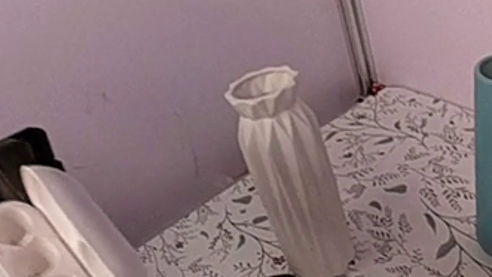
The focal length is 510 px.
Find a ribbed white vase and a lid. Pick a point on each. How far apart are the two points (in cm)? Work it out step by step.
Ribbed white vase: pixel (280, 131), depth ≈ 45.9 cm
Lid: pixel (88, 231), depth ≈ 14.0 cm
Gap in the image plane ≈ 7.8 cm
Depth gap = 45.9 - 14.0 = 31.9 cm
Distance = √(gap in the image plane² + depth gap²) = √(7.8² + 31.9²) = 32.8 cm
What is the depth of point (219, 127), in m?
0.810
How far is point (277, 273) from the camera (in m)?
0.610
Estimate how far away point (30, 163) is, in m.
0.194
